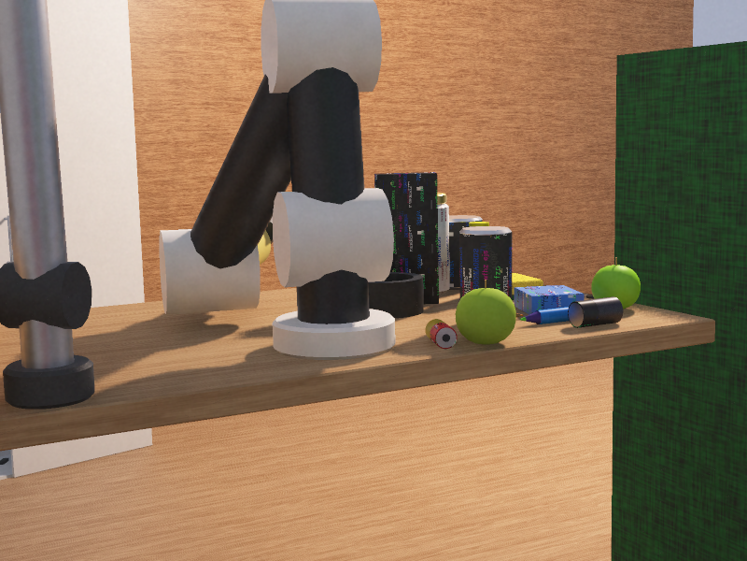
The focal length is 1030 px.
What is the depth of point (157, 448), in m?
3.205
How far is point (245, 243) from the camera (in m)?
1.272
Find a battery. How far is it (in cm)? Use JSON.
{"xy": [595, 312], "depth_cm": 126.5}
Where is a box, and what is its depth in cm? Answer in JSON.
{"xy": [414, 225], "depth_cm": 145.4}
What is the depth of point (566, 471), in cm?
290.1
